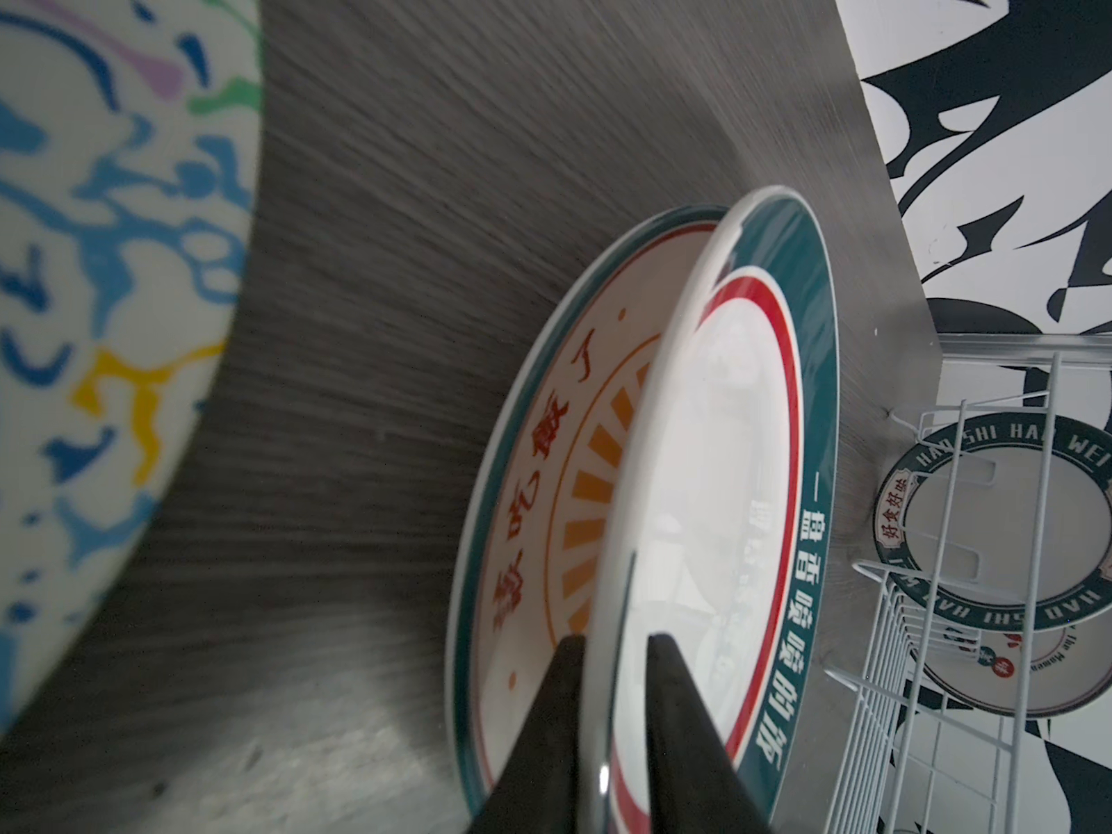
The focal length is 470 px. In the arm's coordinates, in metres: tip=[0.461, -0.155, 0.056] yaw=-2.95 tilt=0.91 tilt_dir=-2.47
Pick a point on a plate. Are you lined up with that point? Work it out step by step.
Plate: at (94, 111)
Where the gripper would land if it went straight down: (493, 601)
Error right in the picture ≈ -0.064 m
Error up in the picture ≈ 0.087 m
Picture right, in the arm's axes = (cos(yaw), sin(yaw)) = (cos(-2.95), sin(-2.95)) = (-0.982, -0.190)
Picture up, in the arm's axes = (-sin(yaw), cos(yaw)) = (0.190, -0.982)
Move = error right × picture right + error up × picture up = -0.064 × (-0.982, -0.190) + 0.087 × (0.190, -0.982) = (0.079, -0.073) m
Goal = tip + move = (0.461, -0.155) + (0.079, -0.073) = (0.540, -0.228) m
Length of the move = √(0.079² + (-0.073)²) = 0.108 m
Lined up (within 0.02 m)? 0.108 ≥ 0.02, so no
